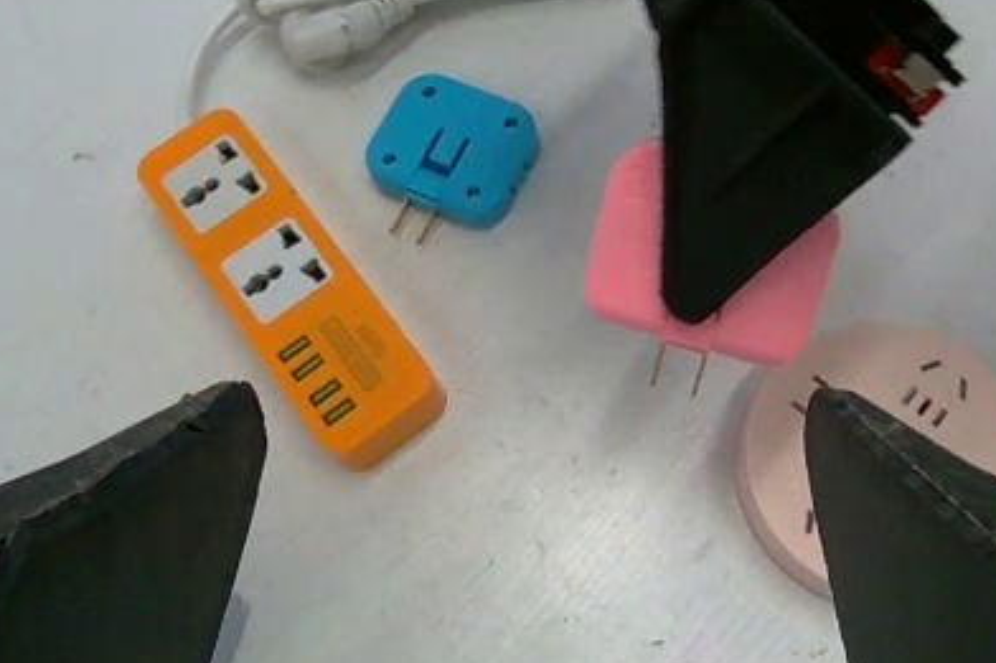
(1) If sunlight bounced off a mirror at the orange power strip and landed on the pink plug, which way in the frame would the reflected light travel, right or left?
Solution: Right
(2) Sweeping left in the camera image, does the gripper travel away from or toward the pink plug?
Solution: Away from
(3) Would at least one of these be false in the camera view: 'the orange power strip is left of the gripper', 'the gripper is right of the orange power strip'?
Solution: No
